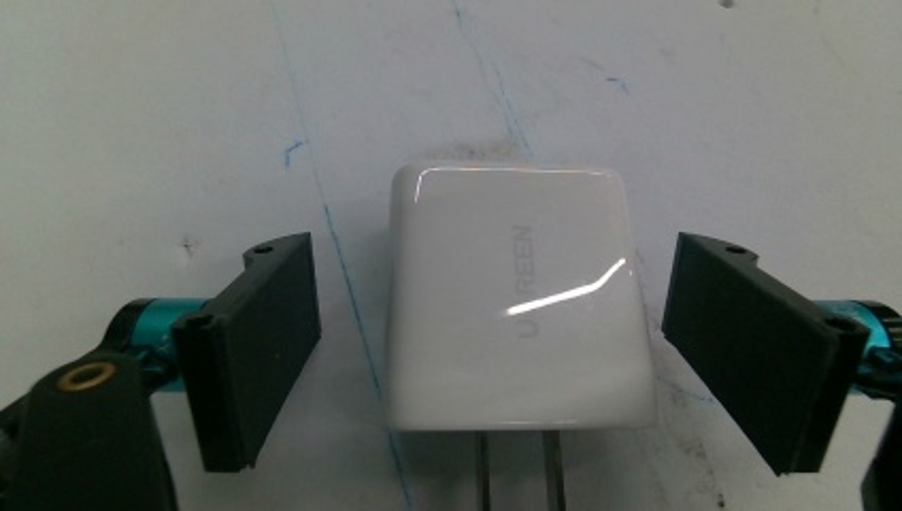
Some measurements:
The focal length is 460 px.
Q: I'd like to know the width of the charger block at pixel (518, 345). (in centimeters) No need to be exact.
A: 4
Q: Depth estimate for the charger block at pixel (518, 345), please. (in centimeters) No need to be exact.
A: 8
